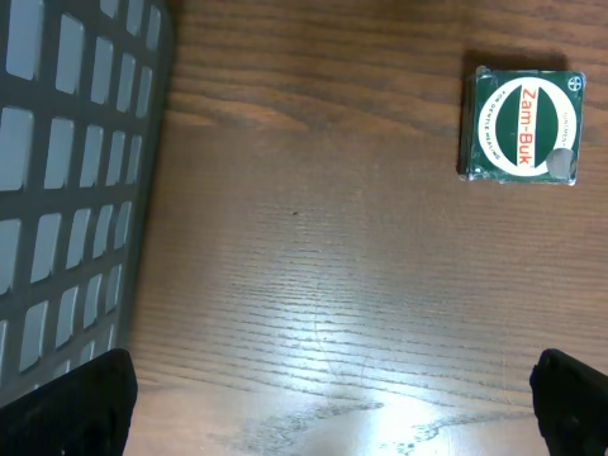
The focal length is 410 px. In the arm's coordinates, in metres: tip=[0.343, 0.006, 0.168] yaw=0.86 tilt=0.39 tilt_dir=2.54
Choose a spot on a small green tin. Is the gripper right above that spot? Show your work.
Small green tin: at (522, 112)
Going straight down, the gripper lands at: (340, 261)
Offset right in the image ≈ 0.102 m
Offset up in the image ≈ 0.092 m
Image right, in the arm's axes = (cos(yaw), sin(yaw)) = (cos(0.86), sin(0.86)) = (0.652, 0.758)
Image up, in the arm's axes = (-sin(yaw), cos(yaw)) = (-0.758, 0.652)
Move = offset right × image right + offset up × image up = 0.102 × (0.652, 0.758) + 0.092 × (-0.758, 0.652) = (-0.003, 0.137) m
New position = tip + move = (0.343, 0.006) + (-0.003, 0.137) = (0.340, 0.143) m
Length of the move = √((-0.003)² + 0.137²) = 0.137 m
Lined up (within 0.02 m)? 0.137 ≥ 0.02, so no
